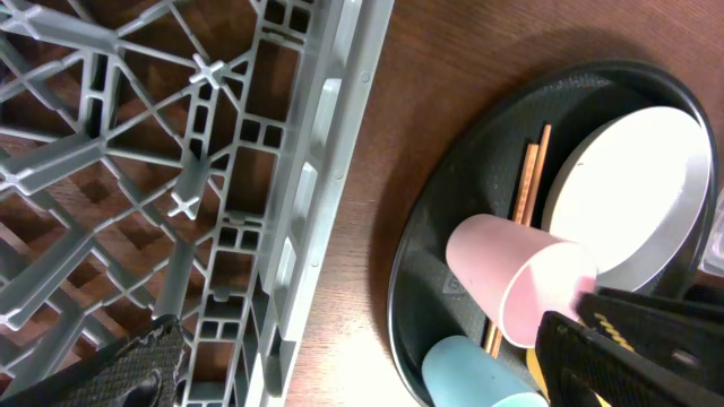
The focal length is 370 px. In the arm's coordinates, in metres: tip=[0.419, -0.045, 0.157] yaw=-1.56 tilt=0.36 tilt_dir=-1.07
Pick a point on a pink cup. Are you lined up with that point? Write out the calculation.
Pink cup: at (524, 271)
Going straight down, the gripper lands at: (311, 240)
Gap right in the picture ≈ 0.145 m
Gap up in the picture ≈ -0.050 m
Picture right, in the arm's axes = (cos(yaw), sin(yaw)) = (cos(-1.56), sin(-1.56)) = (0.011, -1.000)
Picture up, in the arm's axes = (-sin(yaw), cos(yaw)) = (1.000, 0.011)
Move = gap right × picture right + gap up × picture up = 0.145 × (0.011, -1.000) + (-0.050) × (1.000, 0.011) = (-0.048, -0.146) m
Target = tip + move = (0.419, -0.045) + (-0.048, -0.146) = (0.371, -0.191) m
Length of the move = √((-0.048)² + (-0.146)²) = 0.154 m
Lined up (within 0.02 m)? 0.154 ≥ 0.02, so no
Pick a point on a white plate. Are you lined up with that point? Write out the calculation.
White plate: at (625, 201)
Going straight down, the gripper lands at: (311, 240)
Gap right in the picture ≈ 0.324 m
Gap up in the picture ≈ -0.034 m (measured in the arm's xy plane; from this camera angle, the point appears above the landing spot)
Picture right, in the arm's axes = (cos(yaw), sin(yaw)) = (cos(-1.56), sin(-1.56)) = (0.011, -1.000)
Picture up, in the arm's axes = (-sin(yaw), cos(yaw)) = (1.000, 0.011)
Move = gap right × picture right + gap up × picture up = 0.324 × (0.011, -1.000) + (-0.034) × (1.000, 0.011) = (-0.030, -0.324) m
Target = tip + move = (0.419, -0.045) + (-0.030, -0.324) = (0.389, -0.369) m
Length of the move = √((-0.030)² + (-0.324)²) = 0.325 m
Lined up (within 0.02 m)? 0.325 ≥ 0.02, so no
